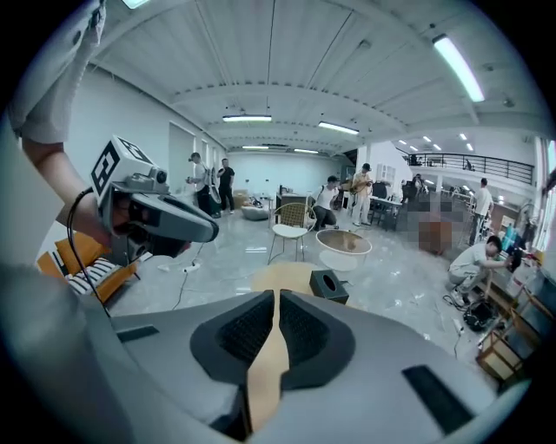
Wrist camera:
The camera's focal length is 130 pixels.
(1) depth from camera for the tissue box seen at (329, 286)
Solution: 2.0 ft.
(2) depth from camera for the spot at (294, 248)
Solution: 6.8 ft.
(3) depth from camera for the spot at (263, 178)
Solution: 17.2 ft.
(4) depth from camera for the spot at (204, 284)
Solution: 3.8 ft.
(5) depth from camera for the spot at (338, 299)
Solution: 1.6 ft.
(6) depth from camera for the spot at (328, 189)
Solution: 8.5 ft.
